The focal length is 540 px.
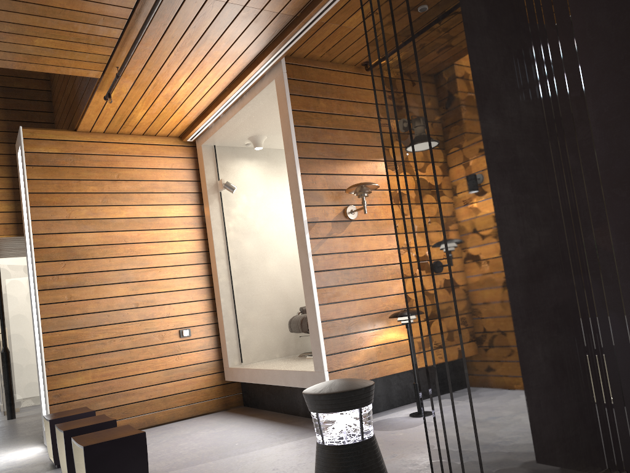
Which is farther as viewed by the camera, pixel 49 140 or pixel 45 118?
pixel 45 118

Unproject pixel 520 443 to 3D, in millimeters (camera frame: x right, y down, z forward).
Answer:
(670, 585, 1778)

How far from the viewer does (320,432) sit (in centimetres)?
194

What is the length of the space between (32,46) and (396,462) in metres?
3.72

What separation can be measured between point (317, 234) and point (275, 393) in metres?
1.84

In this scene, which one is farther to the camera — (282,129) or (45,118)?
(45,118)

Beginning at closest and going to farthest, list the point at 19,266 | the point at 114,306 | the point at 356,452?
the point at 356,452 < the point at 114,306 < the point at 19,266

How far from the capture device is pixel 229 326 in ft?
19.4

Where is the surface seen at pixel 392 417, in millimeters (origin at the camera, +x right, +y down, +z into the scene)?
(634, 1254, 4439)

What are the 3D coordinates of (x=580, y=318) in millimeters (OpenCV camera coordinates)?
(1000, 207, 2053)

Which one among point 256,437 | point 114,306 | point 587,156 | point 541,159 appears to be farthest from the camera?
point 114,306

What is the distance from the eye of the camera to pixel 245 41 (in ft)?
13.7

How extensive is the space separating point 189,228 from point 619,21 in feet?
15.1

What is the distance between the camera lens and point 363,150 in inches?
189

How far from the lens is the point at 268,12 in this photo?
3.82 m

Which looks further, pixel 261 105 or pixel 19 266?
pixel 19 266

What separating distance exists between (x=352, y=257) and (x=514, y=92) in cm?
265

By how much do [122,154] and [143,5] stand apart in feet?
7.95

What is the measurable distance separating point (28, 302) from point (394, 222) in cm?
860

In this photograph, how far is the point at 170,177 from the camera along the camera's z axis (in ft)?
19.6

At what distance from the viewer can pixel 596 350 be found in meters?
2.08

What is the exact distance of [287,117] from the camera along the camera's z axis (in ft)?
14.6

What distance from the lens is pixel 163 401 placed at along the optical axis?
220 inches
